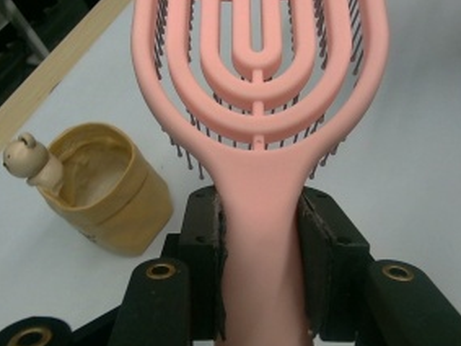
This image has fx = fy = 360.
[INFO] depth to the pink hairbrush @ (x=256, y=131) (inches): 3.5
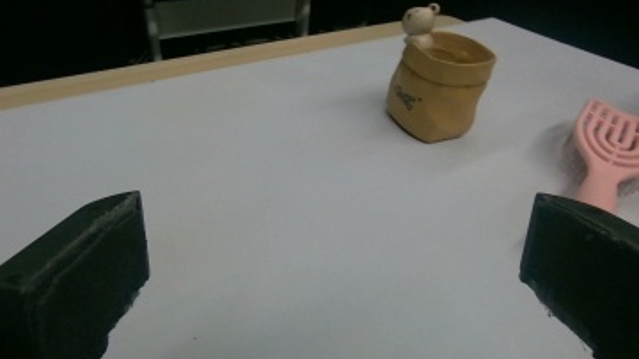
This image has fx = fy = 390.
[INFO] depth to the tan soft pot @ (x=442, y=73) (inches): 12.2
